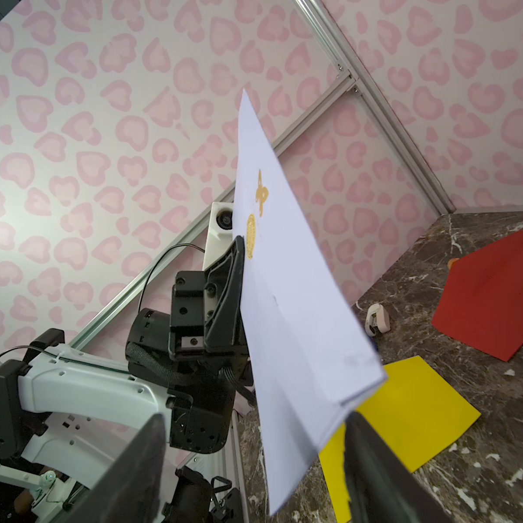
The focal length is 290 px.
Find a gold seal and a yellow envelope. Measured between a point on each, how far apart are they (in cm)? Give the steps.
Gold seal: at (252, 216), depth ≈ 17.0 cm
Yellow envelope: at (417, 412), depth ≈ 40.8 cm
Difference in the image plane ≈ 31.9 cm
Depth difference = 40.8 - 17.0 = 23.8 cm
Total distance = sqrt(difference in the image plane^2 + depth difference^2) = sqrt(31.9^2 + 23.8^2) = 39.8 cm
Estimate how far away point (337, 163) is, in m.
0.723
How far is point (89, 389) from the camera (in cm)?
32.5
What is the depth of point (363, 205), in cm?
74.5
